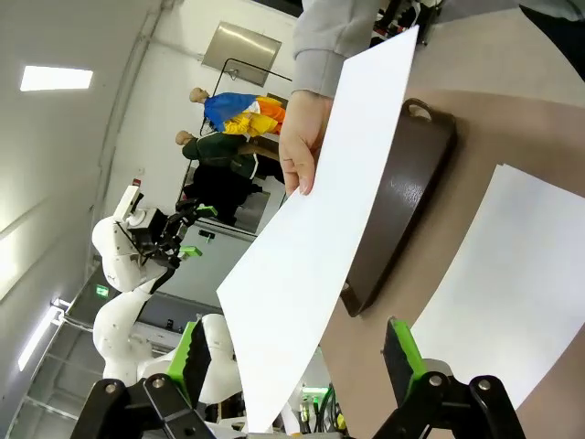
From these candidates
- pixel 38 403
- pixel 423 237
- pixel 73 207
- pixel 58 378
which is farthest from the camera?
pixel 73 207

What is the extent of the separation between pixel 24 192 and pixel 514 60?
3693 mm

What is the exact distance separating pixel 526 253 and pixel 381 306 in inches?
11.22

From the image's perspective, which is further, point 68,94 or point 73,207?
point 73,207

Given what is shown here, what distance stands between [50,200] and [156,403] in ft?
11.798

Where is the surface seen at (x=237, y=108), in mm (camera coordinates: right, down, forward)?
(-591, -1248, 3207)

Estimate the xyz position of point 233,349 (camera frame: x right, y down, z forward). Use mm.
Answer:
(-163, 318, 830)

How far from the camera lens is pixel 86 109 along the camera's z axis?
2.847 meters

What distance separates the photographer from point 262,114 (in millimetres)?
3304

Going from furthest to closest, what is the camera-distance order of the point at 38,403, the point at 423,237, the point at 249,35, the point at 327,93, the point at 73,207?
the point at 249,35 > the point at 73,207 > the point at 38,403 > the point at 423,237 > the point at 327,93

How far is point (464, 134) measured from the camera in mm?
453

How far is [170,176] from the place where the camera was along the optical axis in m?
4.233

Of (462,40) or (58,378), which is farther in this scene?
(58,378)

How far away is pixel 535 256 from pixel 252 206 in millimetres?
4302

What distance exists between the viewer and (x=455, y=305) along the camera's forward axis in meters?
0.387

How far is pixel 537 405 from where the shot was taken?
22.5 centimetres

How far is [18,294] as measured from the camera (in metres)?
2.365

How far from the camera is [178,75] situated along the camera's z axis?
3741 millimetres

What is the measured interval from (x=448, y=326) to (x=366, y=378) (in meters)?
0.197

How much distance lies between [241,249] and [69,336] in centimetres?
261.6

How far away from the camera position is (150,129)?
3956 millimetres

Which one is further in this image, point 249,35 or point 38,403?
point 249,35

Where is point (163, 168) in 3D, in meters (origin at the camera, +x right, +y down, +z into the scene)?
(-1.780, -0.828, 4.181)
